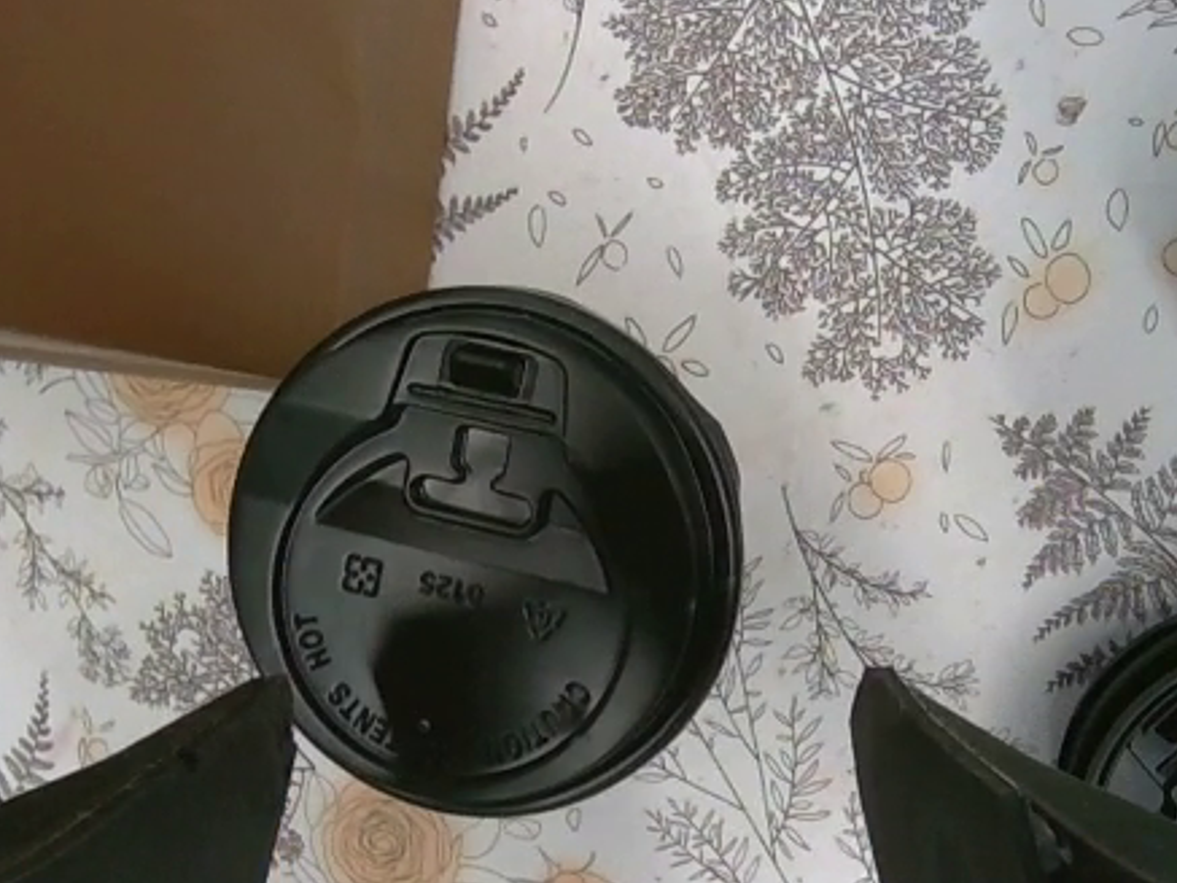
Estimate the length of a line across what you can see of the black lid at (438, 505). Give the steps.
Real size ~ 8.3 cm
Edges: (300, 367), (669, 736)
Apparent size = sqrt((669 - 300)**2 + (736 - 367)**2) = 522 px
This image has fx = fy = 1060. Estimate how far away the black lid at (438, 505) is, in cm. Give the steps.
Depth = focal length * real size / apparent size = 1060 * 8.3 / 522 = 16.9 cm
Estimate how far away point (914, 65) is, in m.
0.24
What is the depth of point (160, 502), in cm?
29.3
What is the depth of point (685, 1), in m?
0.25
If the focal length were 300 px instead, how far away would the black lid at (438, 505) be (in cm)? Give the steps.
Depth = focal length * real size / apparent size = 300 * 8.3 / 522 = 4.8 cm
